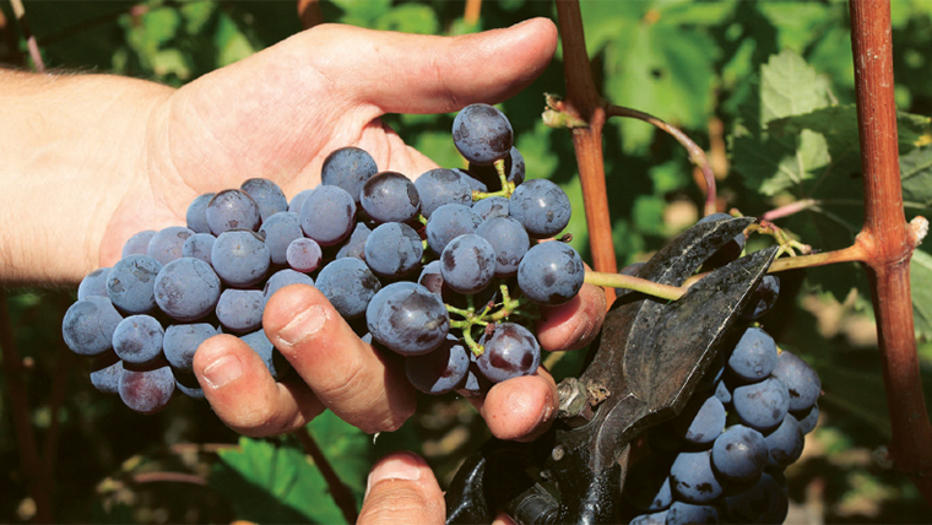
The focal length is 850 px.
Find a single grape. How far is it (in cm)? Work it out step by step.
Location: (407, 318)
Edges: (368, 306), (446, 331)
Size in pixels = √((446 - 368)² + (331 - 306)²) = 82 px
True size ≈ 1.7 cm
Depth = focal length × true size / size in pixels = 850 × 1.7 / 82 = 17.6 cm
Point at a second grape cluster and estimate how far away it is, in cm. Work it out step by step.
Location: (357, 255)
Edges: (63, 321), (567, 222)
Size in pixels = √((567 - 63)² + (321 - 222)²) = 514 px
True size ≈ 11.6 cm
Depth = focal length × true size / size in pixels = 850 × 11.6 / 514 = 19.2 cm
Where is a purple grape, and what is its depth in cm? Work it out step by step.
Location: (187, 288)
Edges: (155, 295), (220, 283)
Size in pixels = √((220 - 155)² + (295 - 283)²) = 66 px
True size ≈ 1.5 cm
Depth = focal length × true size / size in pixels = 850 × 1.5 / 66 = 19.3 cm
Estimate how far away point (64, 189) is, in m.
0.27
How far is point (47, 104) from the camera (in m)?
0.28
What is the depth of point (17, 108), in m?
0.27
